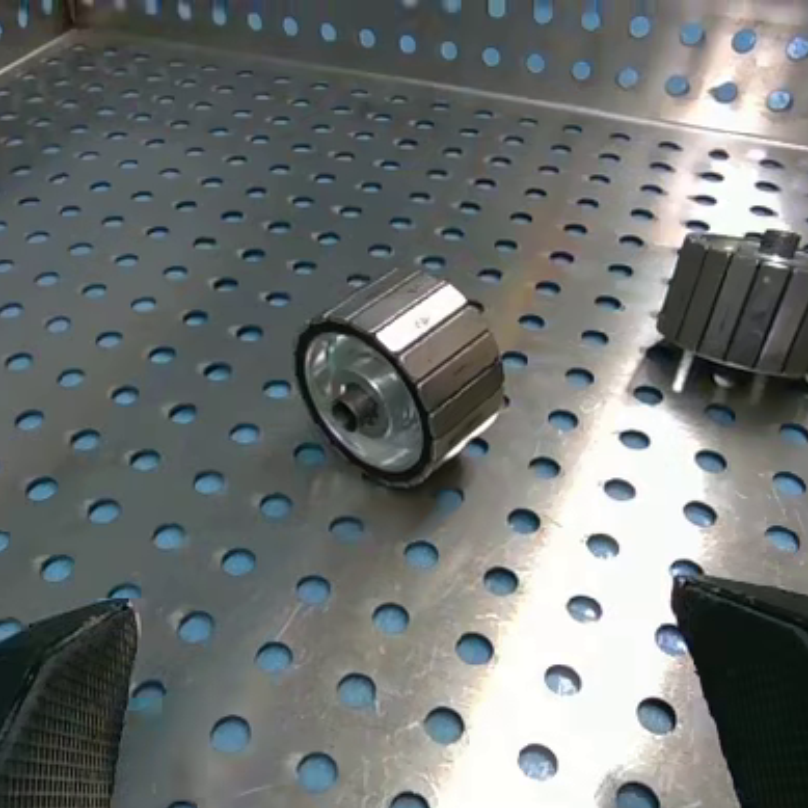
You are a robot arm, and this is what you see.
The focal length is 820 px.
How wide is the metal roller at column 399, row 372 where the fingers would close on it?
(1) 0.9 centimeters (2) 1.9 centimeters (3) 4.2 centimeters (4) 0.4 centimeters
3
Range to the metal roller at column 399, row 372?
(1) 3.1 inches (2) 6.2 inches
2
